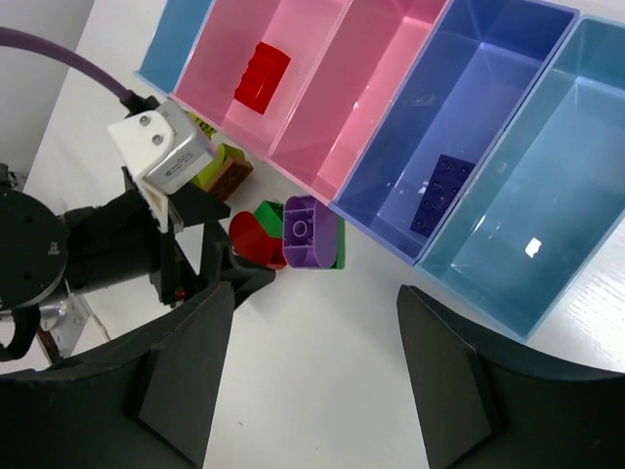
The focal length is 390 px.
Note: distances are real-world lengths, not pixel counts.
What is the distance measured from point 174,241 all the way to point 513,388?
239mm

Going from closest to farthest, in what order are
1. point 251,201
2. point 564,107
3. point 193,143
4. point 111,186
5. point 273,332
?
point 193,143
point 564,107
point 273,332
point 251,201
point 111,186

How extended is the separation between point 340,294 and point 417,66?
19.4 cm

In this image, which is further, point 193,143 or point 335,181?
point 335,181

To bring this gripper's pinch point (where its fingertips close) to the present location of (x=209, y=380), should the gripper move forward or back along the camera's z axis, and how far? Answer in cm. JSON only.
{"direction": "back", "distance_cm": 2.8}

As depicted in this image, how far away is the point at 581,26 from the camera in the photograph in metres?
0.20

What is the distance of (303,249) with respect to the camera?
310 millimetres

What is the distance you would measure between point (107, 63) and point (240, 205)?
375 mm

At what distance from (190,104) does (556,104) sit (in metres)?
0.33

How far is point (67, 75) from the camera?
65.0 cm

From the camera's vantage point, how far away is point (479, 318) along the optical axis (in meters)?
0.28

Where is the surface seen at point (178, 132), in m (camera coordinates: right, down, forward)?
(-0.080, -0.060, 0.216)

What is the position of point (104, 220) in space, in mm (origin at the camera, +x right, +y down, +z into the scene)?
(-141, -12, 251)

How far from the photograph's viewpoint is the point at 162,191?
0.23m

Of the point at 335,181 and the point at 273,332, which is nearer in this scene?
the point at 335,181

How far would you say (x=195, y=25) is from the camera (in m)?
0.43

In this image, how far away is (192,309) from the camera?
0.373 ft

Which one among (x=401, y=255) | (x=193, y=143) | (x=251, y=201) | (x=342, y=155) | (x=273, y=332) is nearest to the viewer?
(x=193, y=143)

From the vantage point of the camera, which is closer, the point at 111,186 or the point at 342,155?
the point at 342,155

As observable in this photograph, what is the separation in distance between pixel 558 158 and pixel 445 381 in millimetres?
232

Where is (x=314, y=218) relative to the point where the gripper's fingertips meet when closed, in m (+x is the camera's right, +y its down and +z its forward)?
(-0.001, -0.038, 0.156)

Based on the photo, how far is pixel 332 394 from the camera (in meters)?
0.34

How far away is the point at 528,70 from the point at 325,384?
300mm

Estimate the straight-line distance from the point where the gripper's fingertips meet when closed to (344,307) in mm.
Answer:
199

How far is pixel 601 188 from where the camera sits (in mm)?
249

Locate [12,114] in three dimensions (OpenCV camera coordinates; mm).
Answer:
(-579, -234, 716)

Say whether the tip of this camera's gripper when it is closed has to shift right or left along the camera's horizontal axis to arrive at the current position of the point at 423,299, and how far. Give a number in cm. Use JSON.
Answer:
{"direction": "right", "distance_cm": 3.6}
